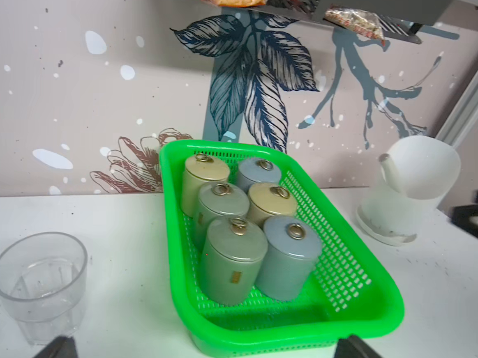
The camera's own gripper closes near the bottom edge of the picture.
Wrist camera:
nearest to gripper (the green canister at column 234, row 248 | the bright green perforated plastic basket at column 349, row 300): green canister
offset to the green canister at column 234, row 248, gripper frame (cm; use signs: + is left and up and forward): (-3.4, -12.2, 20.4)
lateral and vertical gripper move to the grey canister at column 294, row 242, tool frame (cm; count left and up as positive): (-11.5, -13.1)
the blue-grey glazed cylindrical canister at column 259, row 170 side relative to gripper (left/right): right
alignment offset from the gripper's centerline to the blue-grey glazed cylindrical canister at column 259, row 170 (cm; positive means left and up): (-9.4, -10.5)
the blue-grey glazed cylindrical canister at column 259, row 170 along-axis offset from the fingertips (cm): 39.1
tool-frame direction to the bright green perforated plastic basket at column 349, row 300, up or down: down
